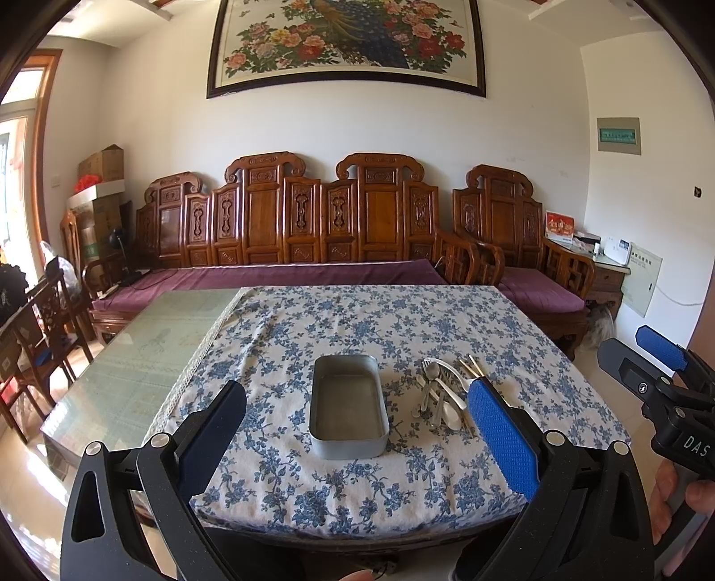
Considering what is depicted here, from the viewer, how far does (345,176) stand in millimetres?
1504

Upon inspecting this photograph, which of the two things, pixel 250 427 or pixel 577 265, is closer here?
pixel 250 427

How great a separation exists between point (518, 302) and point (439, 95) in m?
1.33

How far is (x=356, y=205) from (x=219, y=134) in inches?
41.15

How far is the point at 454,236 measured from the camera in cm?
132.8

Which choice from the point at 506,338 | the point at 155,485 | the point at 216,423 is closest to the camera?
the point at 155,485

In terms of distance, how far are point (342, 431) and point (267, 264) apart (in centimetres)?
132.9

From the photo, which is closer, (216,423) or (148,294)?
(216,423)

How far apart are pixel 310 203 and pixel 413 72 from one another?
1.09 metres

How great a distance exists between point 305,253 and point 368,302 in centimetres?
84.3

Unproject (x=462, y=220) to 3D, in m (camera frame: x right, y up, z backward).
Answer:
(0.656, 0.521, -1.572)

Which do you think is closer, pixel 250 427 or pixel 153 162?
pixel 250 427

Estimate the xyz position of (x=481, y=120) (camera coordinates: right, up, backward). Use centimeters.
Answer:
(81.2, 119.2, -136.0)

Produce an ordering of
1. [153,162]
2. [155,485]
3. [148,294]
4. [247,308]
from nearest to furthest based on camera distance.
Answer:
[155,485] → [247,308] → [148,294] → [153,162]

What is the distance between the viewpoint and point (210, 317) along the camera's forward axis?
2.530 feet

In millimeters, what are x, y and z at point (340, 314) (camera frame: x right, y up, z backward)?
(-48, -30, -810)

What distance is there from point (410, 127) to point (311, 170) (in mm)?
668

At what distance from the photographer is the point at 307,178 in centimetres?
149.7

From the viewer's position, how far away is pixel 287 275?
55.05 inches

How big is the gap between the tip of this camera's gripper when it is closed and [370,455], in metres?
0.32

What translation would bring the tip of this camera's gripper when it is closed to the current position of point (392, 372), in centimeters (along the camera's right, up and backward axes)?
(7.7, -11.3, -45.2)

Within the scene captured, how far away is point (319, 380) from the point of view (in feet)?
1.78

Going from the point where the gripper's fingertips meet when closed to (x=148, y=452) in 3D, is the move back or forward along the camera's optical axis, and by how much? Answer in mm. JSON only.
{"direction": "back", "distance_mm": 74}

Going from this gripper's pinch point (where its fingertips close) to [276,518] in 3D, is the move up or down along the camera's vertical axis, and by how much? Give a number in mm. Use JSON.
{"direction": "down", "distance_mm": 262}

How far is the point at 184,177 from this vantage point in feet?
4.70

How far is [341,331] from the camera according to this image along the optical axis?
2.381 feet

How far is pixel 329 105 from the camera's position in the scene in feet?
4.40
